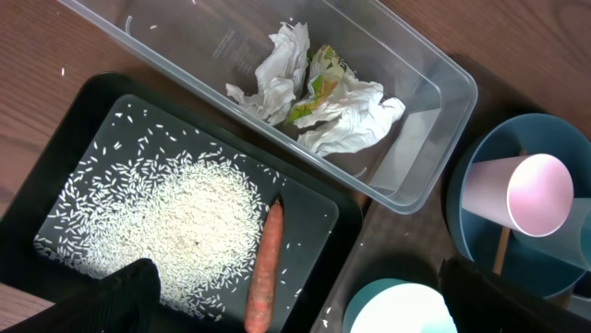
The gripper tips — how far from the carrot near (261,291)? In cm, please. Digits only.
21.0
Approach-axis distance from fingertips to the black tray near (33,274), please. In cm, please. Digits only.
11.7
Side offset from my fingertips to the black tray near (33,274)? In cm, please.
left: 22.6
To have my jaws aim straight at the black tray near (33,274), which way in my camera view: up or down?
down
